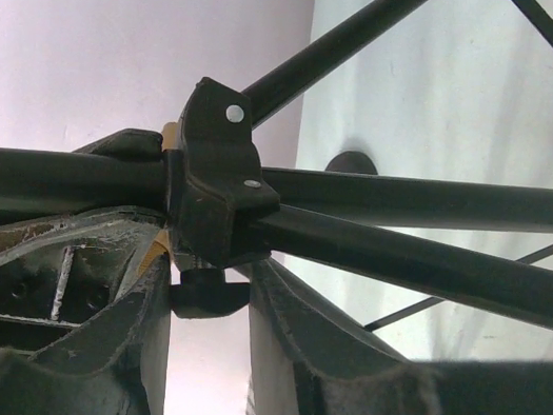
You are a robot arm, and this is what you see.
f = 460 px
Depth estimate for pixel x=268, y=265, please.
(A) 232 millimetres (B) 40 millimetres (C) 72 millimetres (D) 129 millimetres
(D) 129 millimetres
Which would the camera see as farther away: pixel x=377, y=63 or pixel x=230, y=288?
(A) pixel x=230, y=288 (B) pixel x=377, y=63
(B) pixel x=377, y=63
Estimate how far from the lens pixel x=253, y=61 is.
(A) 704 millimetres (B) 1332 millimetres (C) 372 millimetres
(A) 704 millimetres
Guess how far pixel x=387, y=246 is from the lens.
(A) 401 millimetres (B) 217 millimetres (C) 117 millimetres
(C) 117 millimetres
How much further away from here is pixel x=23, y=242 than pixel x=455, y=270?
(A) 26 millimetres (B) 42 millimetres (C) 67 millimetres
(A) 26 millimetres
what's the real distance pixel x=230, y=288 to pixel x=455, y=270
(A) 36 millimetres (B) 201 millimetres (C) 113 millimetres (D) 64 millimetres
(D) 64 millimetres
